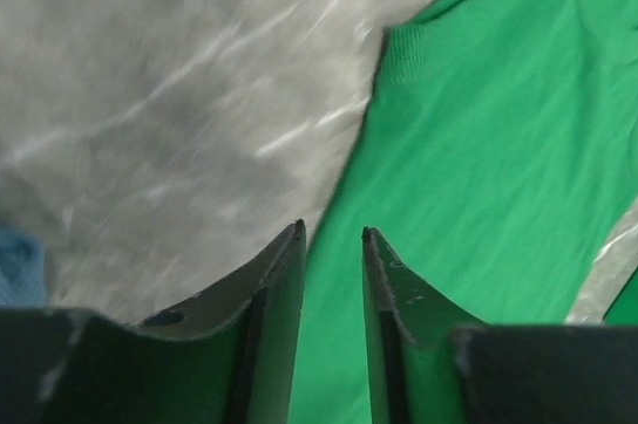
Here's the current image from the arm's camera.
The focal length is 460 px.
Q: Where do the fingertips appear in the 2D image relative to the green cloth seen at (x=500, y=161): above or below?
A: below
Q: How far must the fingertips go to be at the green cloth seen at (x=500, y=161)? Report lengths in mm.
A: 173
